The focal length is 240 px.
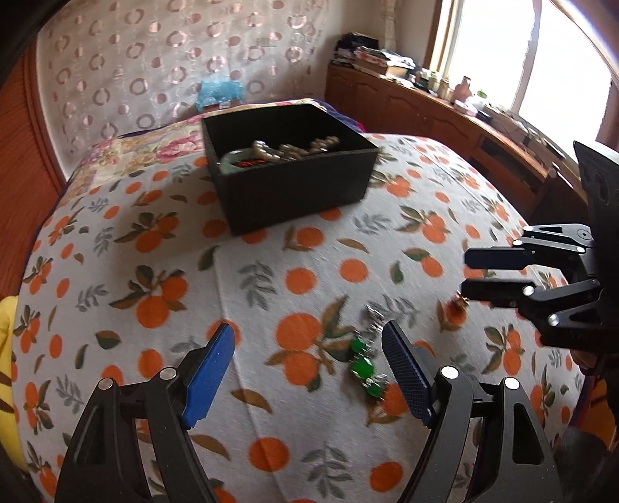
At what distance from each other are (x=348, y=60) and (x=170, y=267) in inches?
85.47

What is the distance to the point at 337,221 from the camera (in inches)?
7.74

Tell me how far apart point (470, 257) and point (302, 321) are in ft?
0.449

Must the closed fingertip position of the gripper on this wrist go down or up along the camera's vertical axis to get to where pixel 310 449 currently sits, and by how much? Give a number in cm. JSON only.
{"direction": "down", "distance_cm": 6.3}

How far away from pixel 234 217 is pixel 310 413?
135 millimetres

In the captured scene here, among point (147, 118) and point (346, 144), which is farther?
point (147, 118)

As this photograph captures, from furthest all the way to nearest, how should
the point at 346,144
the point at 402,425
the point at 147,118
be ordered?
the point at 147,118 → the point at 346,144 → the point at 402,425

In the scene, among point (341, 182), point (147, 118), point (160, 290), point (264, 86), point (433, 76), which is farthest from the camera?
point (264, 86)

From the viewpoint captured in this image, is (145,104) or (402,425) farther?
(145,104)

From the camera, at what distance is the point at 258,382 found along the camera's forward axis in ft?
0.387

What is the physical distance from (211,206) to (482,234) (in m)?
0.284

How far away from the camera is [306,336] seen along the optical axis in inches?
5.40

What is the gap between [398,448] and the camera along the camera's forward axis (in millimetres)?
99

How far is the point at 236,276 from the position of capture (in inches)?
6.16

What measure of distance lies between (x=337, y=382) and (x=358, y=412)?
0.073ft

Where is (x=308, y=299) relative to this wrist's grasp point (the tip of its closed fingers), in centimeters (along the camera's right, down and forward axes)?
(0.0, -1.2, 2.2)

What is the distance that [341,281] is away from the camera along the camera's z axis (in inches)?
6.41

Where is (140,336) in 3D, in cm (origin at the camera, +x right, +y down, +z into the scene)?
(-11.0, 4.7, 12.1)

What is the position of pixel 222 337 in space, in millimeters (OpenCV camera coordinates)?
(-39, 33, 98)

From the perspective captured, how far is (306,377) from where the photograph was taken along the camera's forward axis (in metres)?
0.122

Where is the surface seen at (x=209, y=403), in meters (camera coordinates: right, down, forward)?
(-0.038, 0.054, 0.074)

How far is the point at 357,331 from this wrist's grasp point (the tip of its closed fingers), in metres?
0.033

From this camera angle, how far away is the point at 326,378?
0.123 meters

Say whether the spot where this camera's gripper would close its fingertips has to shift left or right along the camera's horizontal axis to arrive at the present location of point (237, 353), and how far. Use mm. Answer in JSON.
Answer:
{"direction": "left", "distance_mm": 41}

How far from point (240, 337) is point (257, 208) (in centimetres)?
8.8

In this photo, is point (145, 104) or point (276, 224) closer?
point (276, 224)

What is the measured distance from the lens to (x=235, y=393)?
0.112 m
